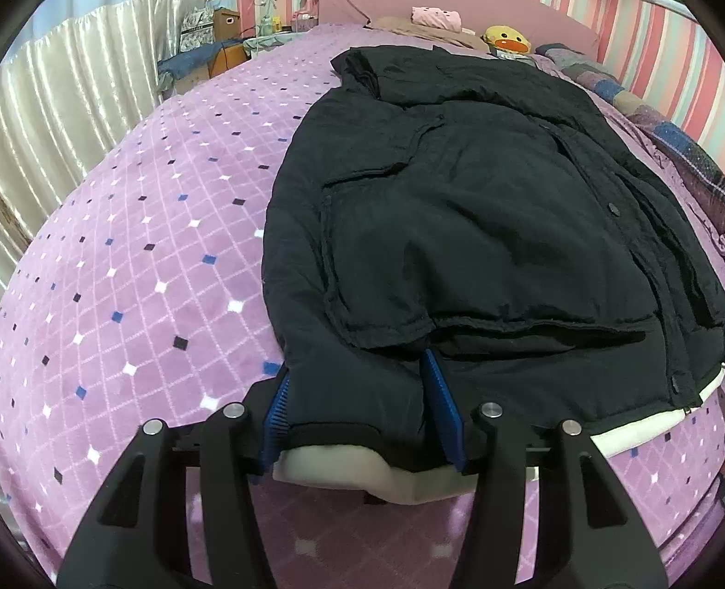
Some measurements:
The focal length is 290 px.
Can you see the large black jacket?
yes

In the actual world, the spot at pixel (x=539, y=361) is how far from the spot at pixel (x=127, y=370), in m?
0.192

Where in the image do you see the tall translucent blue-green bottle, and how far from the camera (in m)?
no tall translucent blue-green bottle in view

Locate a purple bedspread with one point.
(x=144, y=279)

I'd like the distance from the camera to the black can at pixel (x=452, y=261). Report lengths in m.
black can not visible

